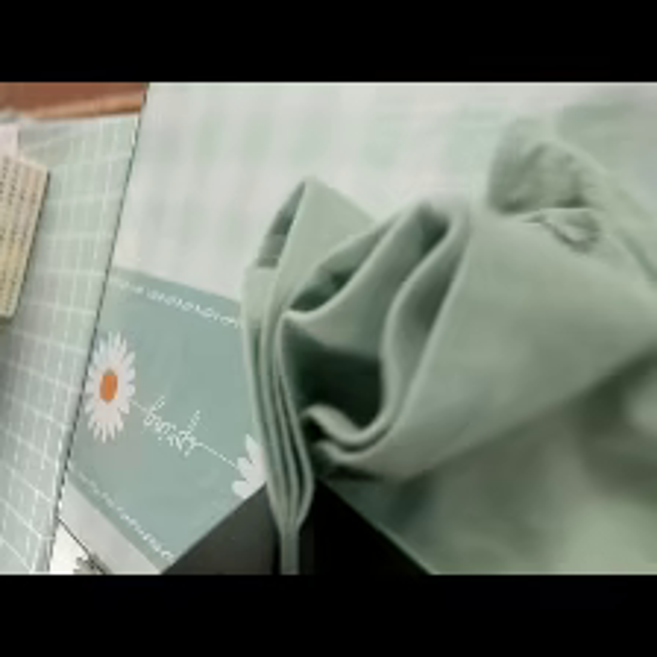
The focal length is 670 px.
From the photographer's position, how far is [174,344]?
2.127ft

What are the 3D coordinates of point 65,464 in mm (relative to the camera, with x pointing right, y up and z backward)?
(-262, -120, -804)

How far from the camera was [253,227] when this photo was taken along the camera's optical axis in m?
0.574

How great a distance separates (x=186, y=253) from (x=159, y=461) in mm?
203

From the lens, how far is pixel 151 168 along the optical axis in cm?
73.2

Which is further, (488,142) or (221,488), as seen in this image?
(221,488)

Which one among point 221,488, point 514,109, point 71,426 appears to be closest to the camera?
point 514,109

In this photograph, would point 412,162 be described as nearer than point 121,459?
Yes

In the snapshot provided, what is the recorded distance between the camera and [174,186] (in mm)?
689

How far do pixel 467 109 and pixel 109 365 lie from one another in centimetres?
47.8

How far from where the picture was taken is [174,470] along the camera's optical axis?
62.0 centimetres

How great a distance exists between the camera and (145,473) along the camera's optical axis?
65.9 centimetres

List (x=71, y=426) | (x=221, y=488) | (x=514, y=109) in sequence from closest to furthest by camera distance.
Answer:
(x=514, y=109), (x=221, y=488), (x=71, y=426)

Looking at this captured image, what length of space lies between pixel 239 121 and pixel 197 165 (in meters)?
0.068

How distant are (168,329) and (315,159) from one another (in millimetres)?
231

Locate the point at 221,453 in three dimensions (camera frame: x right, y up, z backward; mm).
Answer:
(-54, -74, -567)

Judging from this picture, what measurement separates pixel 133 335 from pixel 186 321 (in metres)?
0.103

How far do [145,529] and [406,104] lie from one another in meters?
0.442

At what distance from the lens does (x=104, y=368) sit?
0.757 m

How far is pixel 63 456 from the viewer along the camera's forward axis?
81.1 centimetres

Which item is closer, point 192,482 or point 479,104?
point 479,104

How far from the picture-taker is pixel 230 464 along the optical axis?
0.556m

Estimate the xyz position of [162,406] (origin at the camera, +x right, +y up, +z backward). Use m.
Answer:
(-0.118, -0.040, -0.650)
